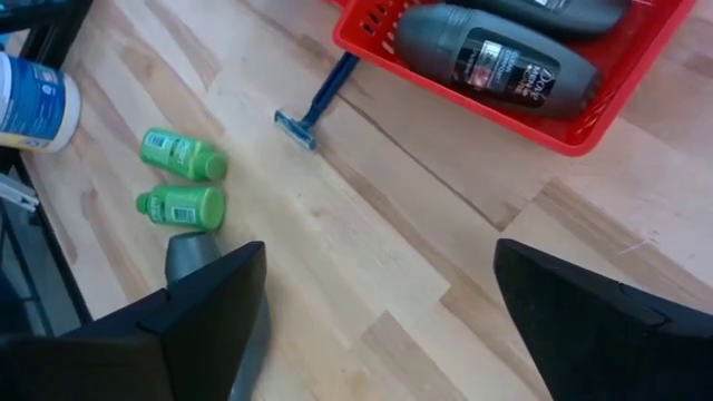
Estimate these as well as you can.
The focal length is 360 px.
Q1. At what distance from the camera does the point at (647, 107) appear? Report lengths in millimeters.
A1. I'd say 187 mm.

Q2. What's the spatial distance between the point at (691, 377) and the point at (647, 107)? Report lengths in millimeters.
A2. Roughly 185 mm.

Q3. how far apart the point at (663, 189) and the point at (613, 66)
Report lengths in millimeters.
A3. About 70 mm apart.

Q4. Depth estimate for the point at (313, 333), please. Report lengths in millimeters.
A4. Maybe 268 mm.

